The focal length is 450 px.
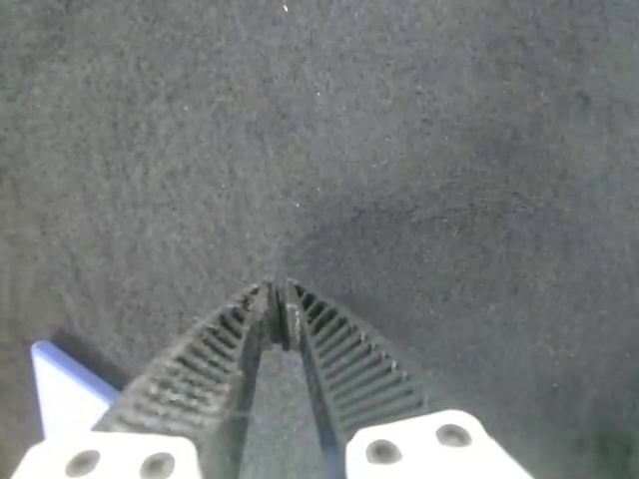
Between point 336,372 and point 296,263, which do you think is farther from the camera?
point 296,263

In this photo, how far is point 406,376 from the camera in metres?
0.090

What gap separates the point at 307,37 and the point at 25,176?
0.321ft

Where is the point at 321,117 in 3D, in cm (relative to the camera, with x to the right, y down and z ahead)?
(0.3, -3.6, 14.2)

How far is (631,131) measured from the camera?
0.142m

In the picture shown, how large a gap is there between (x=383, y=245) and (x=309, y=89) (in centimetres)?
5.4

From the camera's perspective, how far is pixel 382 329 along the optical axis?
5.65 inches

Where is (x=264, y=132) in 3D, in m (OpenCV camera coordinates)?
(-0.016, -0.031, 0.142)

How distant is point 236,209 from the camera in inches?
5.60

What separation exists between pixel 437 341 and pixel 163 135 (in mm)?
108

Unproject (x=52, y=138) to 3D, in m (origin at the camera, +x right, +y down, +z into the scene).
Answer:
(-0.081, -0.029, 0.142)

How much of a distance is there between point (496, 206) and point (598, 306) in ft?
0.149

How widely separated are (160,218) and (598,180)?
0.452 ft

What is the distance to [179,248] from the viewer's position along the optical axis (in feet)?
0.467

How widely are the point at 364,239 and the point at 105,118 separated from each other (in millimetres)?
89

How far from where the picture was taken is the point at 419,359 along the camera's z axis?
0.144m

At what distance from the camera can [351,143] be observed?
0.142 metres

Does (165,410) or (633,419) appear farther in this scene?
(633,419)

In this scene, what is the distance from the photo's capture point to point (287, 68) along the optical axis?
0.142m

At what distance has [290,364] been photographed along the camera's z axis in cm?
14.2
